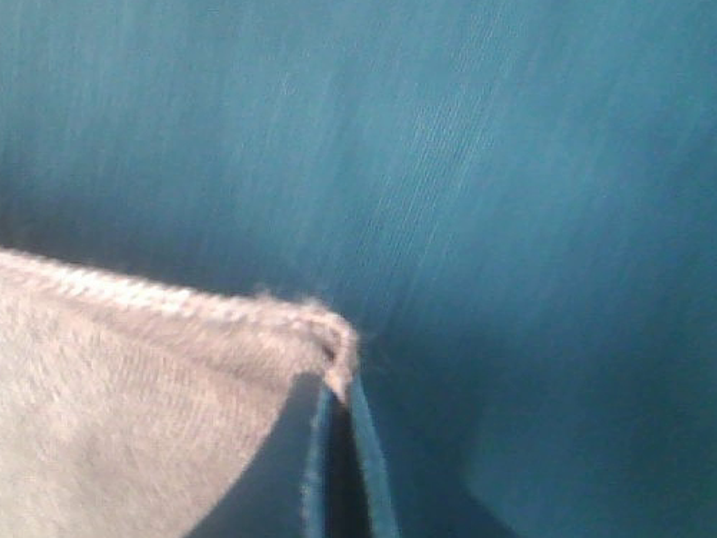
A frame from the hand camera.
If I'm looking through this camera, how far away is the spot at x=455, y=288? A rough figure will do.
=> 0.14 m
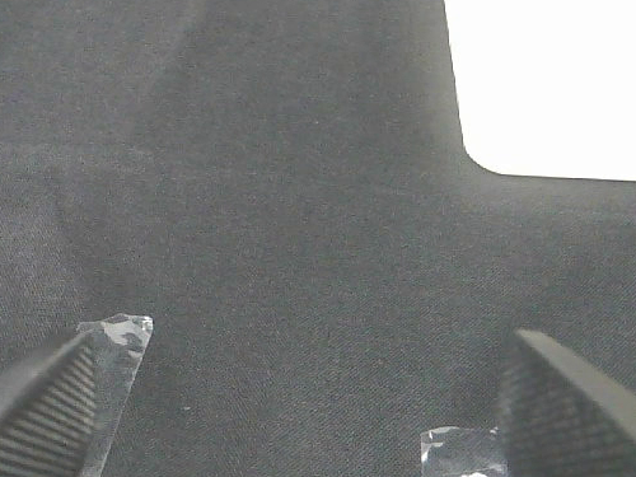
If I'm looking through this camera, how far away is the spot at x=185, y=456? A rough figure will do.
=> 0.35 m
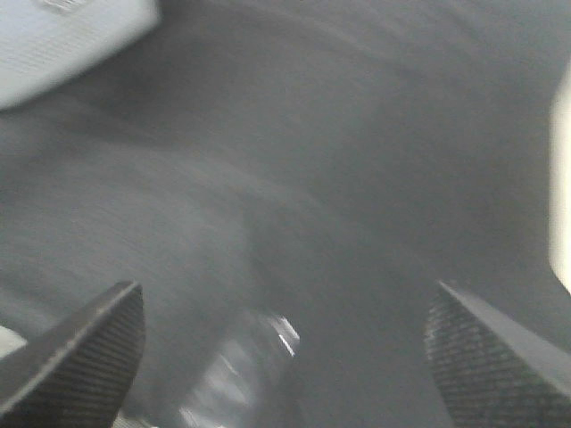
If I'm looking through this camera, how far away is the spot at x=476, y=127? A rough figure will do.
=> 0.57 m
